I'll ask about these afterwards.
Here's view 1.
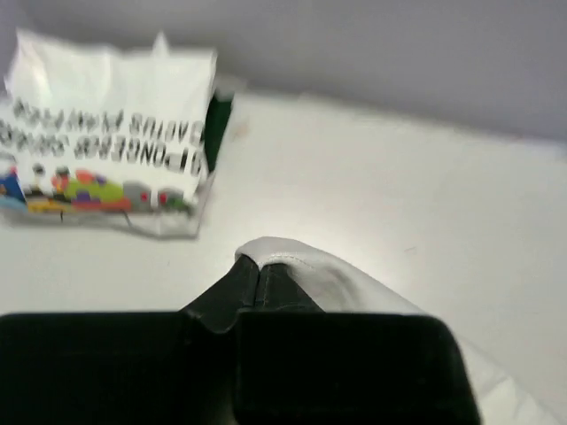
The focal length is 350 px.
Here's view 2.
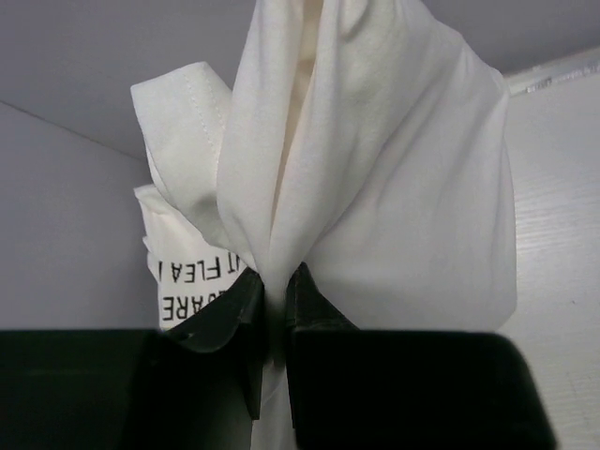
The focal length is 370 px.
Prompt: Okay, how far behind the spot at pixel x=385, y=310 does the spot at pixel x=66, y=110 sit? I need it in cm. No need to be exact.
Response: 13 centimetres

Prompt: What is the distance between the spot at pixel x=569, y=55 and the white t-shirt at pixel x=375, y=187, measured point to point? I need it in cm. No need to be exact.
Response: 31 centimetres

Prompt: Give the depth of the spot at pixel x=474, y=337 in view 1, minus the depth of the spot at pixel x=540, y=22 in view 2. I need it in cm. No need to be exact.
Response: 9 centimetres

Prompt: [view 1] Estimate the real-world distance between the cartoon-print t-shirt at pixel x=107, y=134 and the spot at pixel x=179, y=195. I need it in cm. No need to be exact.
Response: 10 centimetres

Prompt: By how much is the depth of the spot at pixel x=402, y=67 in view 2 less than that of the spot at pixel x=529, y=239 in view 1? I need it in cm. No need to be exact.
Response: 25 centimetres

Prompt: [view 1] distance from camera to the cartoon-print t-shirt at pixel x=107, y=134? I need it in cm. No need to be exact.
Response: 37 centimetres

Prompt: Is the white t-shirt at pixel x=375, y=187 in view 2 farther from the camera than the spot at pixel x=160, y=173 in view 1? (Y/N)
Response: N

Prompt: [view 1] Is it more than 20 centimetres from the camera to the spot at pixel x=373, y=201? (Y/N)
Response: Y

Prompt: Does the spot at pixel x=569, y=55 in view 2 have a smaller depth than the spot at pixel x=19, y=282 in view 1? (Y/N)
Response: Y

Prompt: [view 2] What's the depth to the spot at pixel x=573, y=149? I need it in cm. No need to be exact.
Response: 33 centimetres

